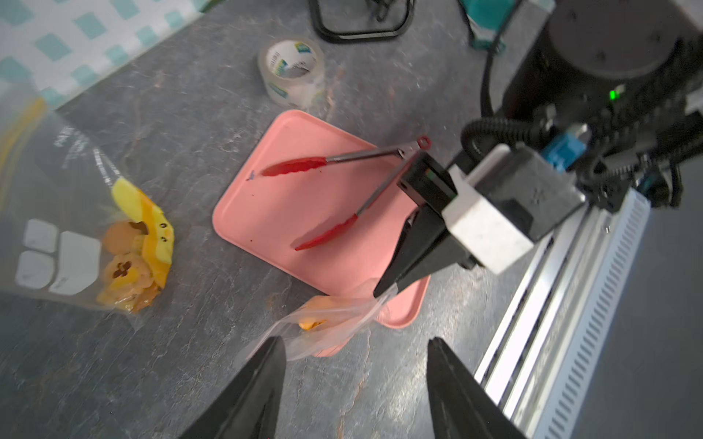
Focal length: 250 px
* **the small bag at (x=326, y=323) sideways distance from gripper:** Left by 0.02 m.
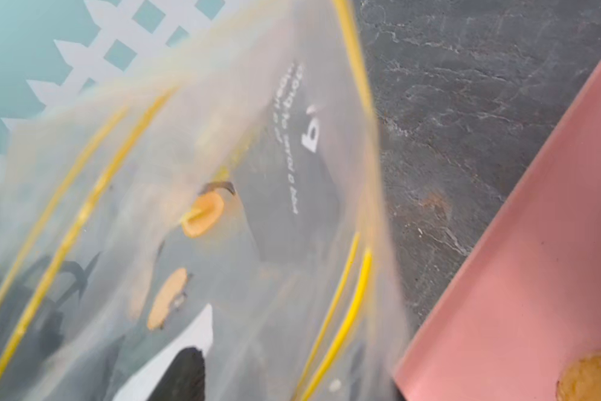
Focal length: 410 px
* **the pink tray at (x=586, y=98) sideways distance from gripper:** Right by 0.14 m.
